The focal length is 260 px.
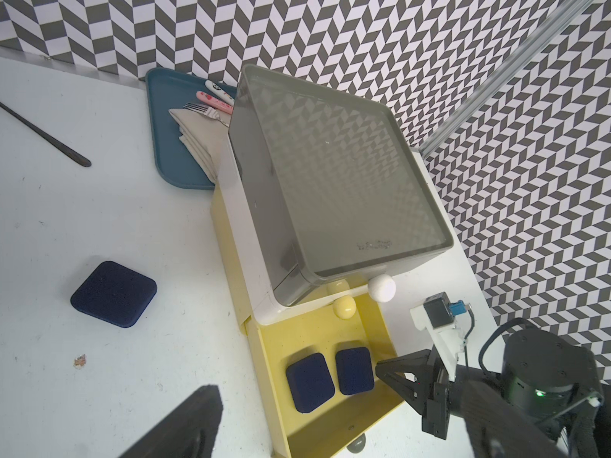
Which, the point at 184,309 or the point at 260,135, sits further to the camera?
the point at 184,309

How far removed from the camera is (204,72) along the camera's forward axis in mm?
486

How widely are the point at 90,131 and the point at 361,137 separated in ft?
1.199

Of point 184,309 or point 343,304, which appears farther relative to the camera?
point 184,309

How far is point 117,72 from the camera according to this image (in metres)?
0.451

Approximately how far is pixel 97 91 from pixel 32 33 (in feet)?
0.252

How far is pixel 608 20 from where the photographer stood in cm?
50.4

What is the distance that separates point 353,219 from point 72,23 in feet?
1.482

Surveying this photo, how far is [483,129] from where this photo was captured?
2.365ft

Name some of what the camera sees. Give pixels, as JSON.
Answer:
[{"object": "white table", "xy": [21, 238]}]

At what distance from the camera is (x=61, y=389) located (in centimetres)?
26.2

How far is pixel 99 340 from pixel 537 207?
895 millimetres

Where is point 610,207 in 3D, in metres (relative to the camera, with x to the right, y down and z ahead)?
(0.665, -0.049, 0.499)

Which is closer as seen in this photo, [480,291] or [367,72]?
[367,72]

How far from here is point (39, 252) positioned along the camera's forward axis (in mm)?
304

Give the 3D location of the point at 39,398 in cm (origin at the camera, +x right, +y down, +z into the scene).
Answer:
(-24.4, 14.7, 25.4)

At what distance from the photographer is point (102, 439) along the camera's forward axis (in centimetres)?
25.6

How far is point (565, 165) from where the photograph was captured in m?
0.563
